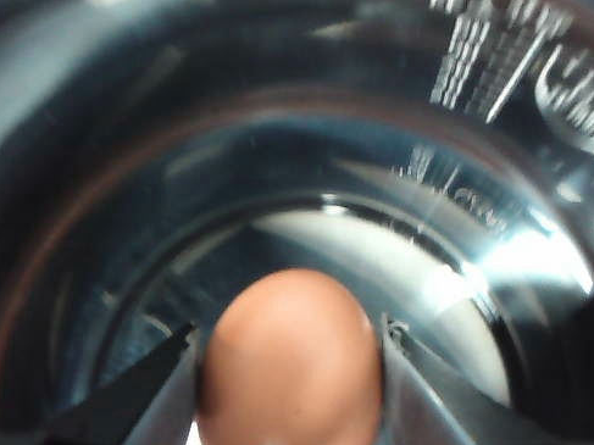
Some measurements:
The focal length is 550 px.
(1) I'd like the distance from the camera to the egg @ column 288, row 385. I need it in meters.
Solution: 0.106 m
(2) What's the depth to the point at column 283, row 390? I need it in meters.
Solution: 0.106 m
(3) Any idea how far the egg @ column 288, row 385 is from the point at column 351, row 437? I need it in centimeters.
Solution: 1.7 cm
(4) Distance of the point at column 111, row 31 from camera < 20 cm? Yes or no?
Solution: yes
